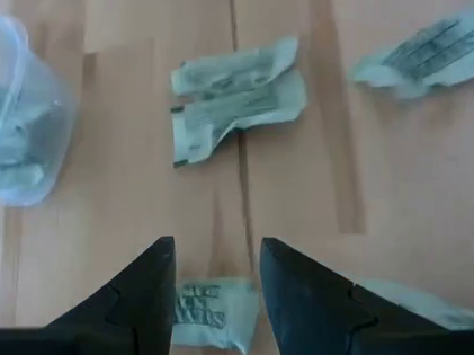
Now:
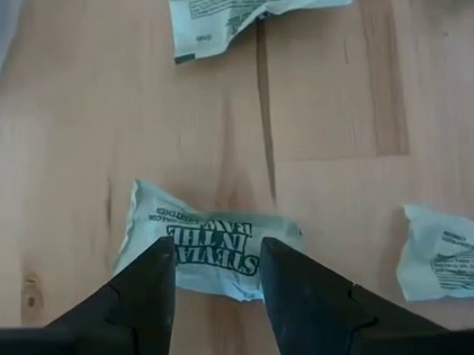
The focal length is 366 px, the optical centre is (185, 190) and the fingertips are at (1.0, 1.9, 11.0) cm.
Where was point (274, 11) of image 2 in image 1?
[241, 127]
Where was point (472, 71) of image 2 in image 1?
[419, 160]
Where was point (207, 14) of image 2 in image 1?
[197, 128]
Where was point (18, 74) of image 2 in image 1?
[69, 179]
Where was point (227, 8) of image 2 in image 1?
[211, 123]
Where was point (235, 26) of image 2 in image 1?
[217, 137]
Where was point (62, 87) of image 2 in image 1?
[98, 188]
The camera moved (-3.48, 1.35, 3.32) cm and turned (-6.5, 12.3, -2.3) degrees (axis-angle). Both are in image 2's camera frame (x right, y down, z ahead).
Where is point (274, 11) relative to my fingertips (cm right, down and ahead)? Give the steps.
Match in image 1: (241, 127)
Lens distortion: small
Without the rotation = (241, 127) rotated by (6.5, -12.3, 2.3) degrees = (166, 85)
Shift in x = 166 - 274 = -108 px
Pixels from centre = 166 - 185 = -19 px
Depth = (focal length × move right - pixels from centre × move ahead) / shift = (366 × (-3.48) - (-19) × 3.32) / (-108) = (-1273.68 - (-63.08)) / (-108) = -1210.6 / (-108) = 11.2 cm
Right of the camera = (x - centre x) × depth / focal length = (274 - 185) × 11.2 / 366 = 2.7 cm
Down from the camera = (y - centre y) × depth / focal length = (11 - 190) × 11.2 / 366 = -5.5 cm
Offset = (right, down, depth) - fingertips = (2.7, -5.5, 11.2) - (1.0, 1.9, 11.0) = (1.7, -7.4, 0.2) cm
Between the fingers? no
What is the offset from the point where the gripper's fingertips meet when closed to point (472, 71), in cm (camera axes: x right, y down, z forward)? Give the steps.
Match in image 1: (419, 160)
Lens distortion: small
Without the rotation = (419, 160) rotated by (6.5, -12.3, 2.3) degrees = (324, 130)
Shift in x = 324 - 472 = -148 px
Pixels from centre = 324 - 185 = 139 px
Depth = (focal length × move right - pixels from centre × move ahead) / shift = (366 × (-3.48) - 139 × 3.32) / (-148) = (-1273.68 - 461.48) / (-148) = -1735.16 / (-148) = 11.7 cm
Right of the camera ≈ 9.3 cm
Down from the camera ≈ -3.9 cm
Offset = (right, down, depth) - fingertips = (9.3, -3.9, 11.7) - (1.0, 1.9, 11.0) = (8.3, -5.8, 0.7) cm
Between the fingers? no
